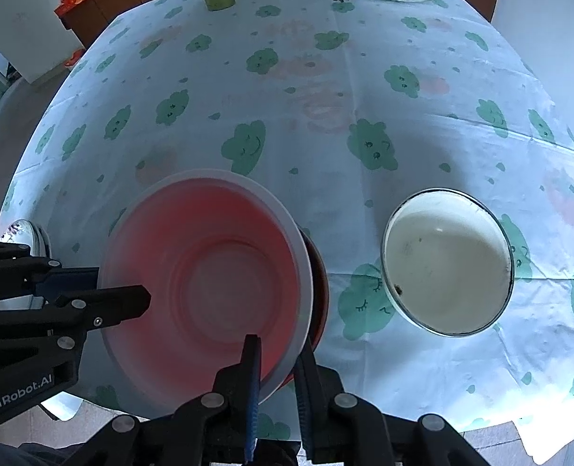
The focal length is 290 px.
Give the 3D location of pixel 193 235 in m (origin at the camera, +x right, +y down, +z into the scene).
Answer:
(-0.054, 0.001, 0.163)

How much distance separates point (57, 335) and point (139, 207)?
7.9 cm

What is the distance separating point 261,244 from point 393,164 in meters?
0.166

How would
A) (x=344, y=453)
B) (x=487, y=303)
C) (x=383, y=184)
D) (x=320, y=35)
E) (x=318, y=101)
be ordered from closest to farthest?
(x=344, y=453) < (x=487, y=303) < (x=383, y=184) < (x=318, y=101) < (x=320, y=35)

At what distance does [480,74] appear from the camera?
308 mm

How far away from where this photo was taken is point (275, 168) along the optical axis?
269 mm

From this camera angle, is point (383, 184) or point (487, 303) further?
point (383, 184)

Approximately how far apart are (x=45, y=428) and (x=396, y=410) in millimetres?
1747

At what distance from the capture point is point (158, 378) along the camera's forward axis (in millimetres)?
129

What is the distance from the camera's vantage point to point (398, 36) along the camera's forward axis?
35.0 centimetres

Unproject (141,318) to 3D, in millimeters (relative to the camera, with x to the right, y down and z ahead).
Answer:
(-83, 47, 146)

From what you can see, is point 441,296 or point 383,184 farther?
point 383,184

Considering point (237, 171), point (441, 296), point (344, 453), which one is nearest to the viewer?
point (344, 453)

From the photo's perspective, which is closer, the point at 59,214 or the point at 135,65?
the point at 59,214

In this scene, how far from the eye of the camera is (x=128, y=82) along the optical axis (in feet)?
1.261

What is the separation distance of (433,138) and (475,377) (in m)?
0.230

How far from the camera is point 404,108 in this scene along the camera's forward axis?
0.285 m

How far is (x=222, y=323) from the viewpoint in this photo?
164mm

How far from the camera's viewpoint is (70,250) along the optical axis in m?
0.270

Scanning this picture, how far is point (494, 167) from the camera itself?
24.7cm

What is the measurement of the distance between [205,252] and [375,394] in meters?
0.157

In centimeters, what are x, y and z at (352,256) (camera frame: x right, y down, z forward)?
(5.2, 1.8, 22.8)

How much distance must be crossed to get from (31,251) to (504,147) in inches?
21.06
